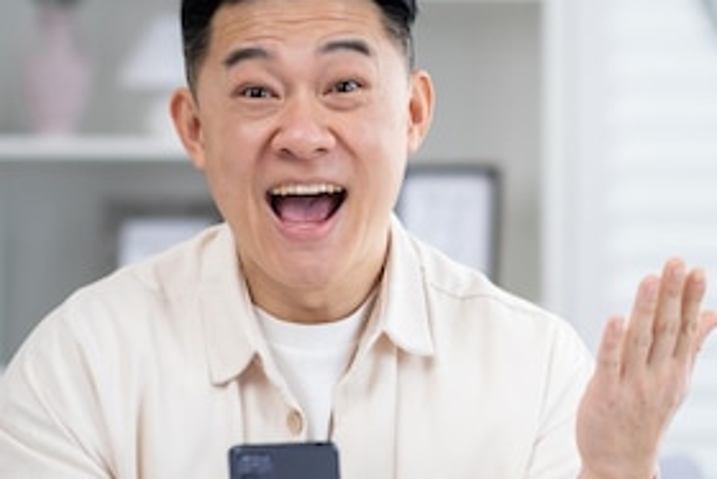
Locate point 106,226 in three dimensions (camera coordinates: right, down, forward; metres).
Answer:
(-0.48, -0.02, 4.09)

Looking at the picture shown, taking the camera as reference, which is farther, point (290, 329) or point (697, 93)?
point (697, 93)

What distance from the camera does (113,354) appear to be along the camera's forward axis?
74.0 inches

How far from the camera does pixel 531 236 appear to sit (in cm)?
415

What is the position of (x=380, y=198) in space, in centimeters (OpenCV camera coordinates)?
(2, -4, 189)

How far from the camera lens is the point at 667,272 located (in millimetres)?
1431

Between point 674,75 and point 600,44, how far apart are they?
0.51 ft

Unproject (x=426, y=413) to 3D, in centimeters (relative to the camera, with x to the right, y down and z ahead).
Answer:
(6, 16, 190)

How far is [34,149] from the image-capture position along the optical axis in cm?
389

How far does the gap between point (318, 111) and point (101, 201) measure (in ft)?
7.76

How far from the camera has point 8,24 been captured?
4.18 m

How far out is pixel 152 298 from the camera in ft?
6.35

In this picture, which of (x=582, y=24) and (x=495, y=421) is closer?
(x=495, y=421)

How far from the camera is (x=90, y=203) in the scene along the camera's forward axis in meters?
4.19

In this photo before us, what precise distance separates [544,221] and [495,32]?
17.9 inches

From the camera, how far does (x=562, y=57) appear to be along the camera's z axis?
4040 mm

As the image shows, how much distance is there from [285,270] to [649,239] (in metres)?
2.29

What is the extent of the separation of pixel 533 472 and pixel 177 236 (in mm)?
2218

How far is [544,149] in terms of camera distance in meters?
4.00

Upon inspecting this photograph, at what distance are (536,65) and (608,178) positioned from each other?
27cm

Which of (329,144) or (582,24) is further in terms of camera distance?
(582,24)
